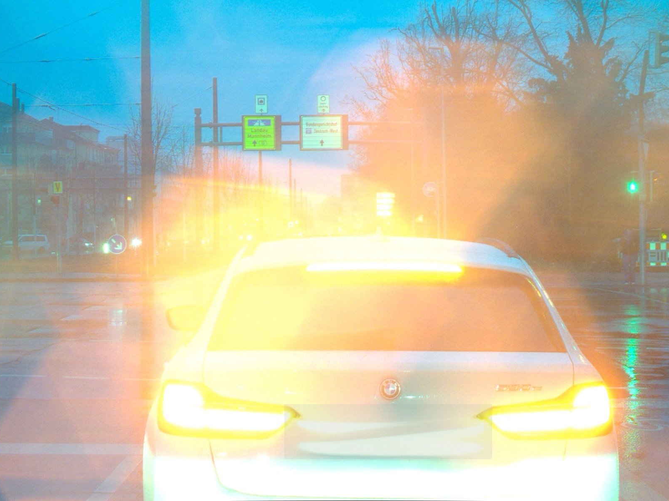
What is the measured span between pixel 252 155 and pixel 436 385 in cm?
6478

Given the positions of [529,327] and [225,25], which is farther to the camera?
[225,25]

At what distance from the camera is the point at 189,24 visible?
68.5 metres

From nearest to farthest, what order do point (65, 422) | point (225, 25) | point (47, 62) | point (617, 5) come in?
point (65, 422) < point (617, 5) < point (47, 62) < point (225, 25)

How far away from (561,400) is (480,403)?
0.96ft

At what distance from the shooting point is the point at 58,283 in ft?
146

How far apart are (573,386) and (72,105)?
45.1 meters

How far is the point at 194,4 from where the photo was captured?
224ft

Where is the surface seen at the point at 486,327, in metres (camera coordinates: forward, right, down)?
(4.88, 0.52, 0.26)

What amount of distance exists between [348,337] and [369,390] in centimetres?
19

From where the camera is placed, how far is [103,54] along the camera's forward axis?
44.4m

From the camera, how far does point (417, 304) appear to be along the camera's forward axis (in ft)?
16.1

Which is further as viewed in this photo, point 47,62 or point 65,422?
point 47,62

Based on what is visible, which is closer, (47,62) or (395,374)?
(395,374)

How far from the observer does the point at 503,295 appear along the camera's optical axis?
485cm

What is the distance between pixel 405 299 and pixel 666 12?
1250 cm

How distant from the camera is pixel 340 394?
4826 millimetres

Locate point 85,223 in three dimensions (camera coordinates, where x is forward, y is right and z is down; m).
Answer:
(44.72, -7.76, -0.84)

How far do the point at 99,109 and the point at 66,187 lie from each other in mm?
4913

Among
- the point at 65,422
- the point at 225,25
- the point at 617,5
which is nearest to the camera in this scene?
the point at 65,422

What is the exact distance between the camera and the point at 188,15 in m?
68.5

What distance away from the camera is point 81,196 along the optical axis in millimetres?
48905

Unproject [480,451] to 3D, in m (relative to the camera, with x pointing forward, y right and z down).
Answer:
(4.86, 0.50, 0.68)
